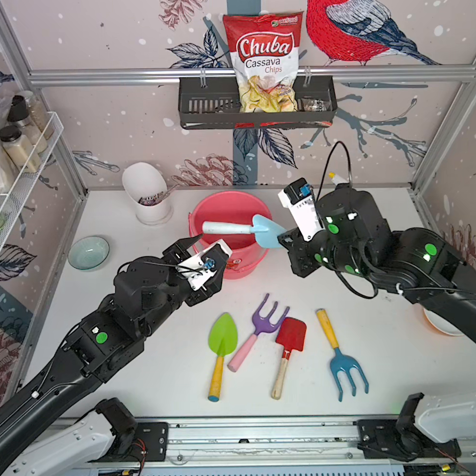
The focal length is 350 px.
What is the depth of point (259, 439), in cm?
76.2
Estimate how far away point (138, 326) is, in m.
0.50
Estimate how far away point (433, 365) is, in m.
0.85
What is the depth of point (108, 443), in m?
0.62
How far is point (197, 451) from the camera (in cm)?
73.7
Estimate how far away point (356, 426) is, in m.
0.77
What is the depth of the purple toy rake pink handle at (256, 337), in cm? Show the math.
Opposite edges: (234, 371), (277, 303)
Actual span ≈ 20.5 cm
Span in the image = √((277 − 234)² + (371 − 303)²) = 80 px
Distance = focal length × actual span / span in the image = 350 × 20.5 / 80 = 89.7 cm
